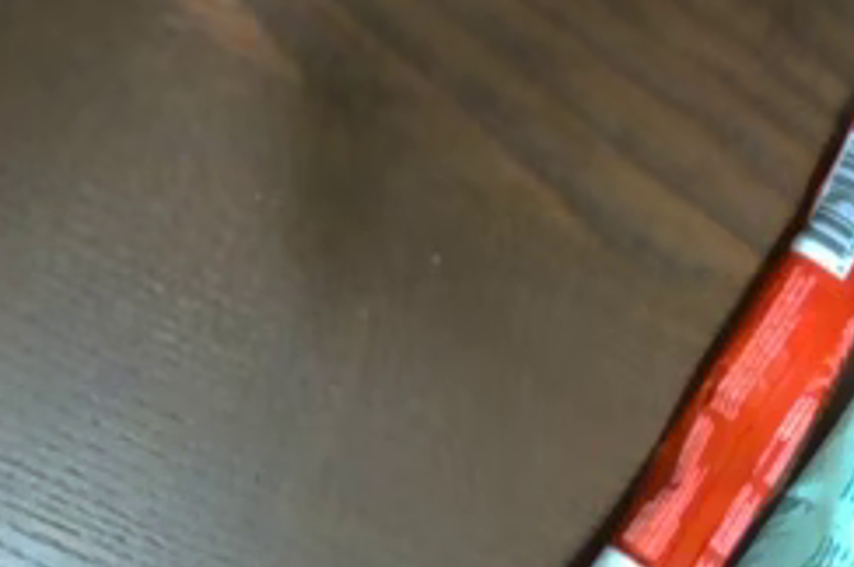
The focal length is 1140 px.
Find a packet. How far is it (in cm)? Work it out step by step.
Location: (740, 432)
Edges: (696, 389), (801, 453)
Apparent span = √((801 − 696)² + (453 − 389)²) = 123 px
Physical span ≈ 2.9 cm
Distance from the camera = focal length × physical span ÷ apparent span = 1140 × 2.9 ÷ 123 = 26.9 cm
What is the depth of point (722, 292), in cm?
27.6
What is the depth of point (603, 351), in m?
0.271
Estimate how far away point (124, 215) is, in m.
0.249
